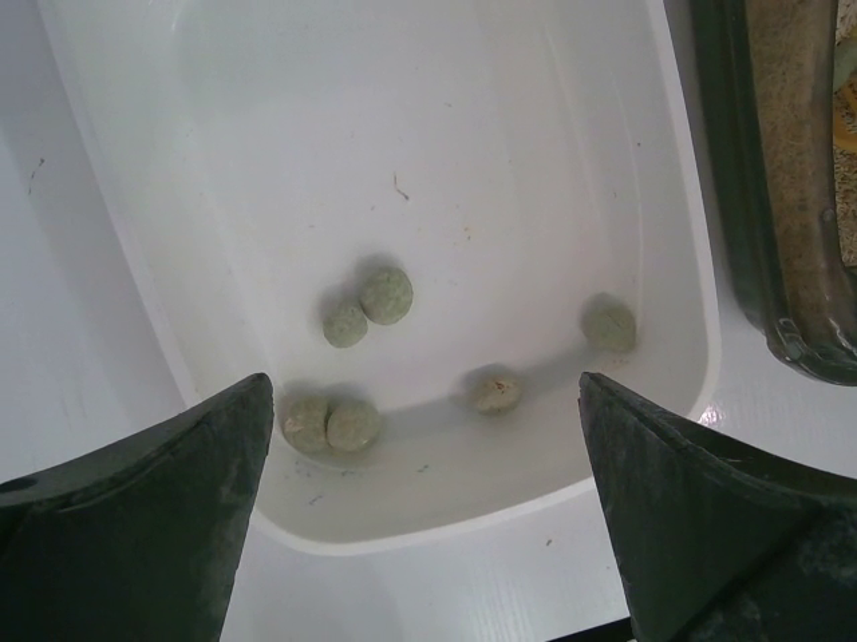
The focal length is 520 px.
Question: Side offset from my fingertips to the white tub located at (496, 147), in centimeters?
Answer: 4.3cm to the right.

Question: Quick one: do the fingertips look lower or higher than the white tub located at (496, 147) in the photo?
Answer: Lower.

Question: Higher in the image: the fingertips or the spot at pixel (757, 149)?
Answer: The spot at pixel (757, 149).

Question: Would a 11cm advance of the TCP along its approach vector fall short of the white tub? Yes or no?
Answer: Yes.

